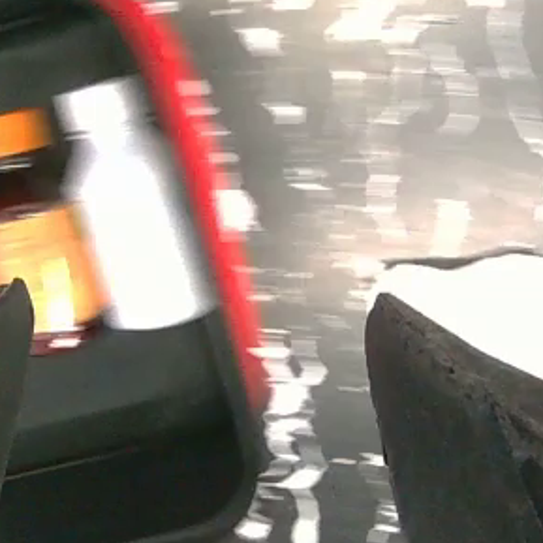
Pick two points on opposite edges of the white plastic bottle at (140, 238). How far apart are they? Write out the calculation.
True size: about 10.0 cm
Edge pixels: (88, 86), (170, 326)
Size in the image = sqrt((170 - 88)^2 + (326 - 86)^2) = 254 px
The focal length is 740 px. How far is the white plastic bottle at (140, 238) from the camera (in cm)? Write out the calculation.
Depth = focal length * true size / size in the image = 740 * 10.0 / 254 = 29.1 cm
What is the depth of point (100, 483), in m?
0.338
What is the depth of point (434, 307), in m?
0.346
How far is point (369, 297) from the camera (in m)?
0.346
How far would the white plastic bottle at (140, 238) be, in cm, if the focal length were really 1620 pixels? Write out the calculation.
Depth = focal length * true size / size in the image = 1620 * 10.0 / 254 = 63.8 cm
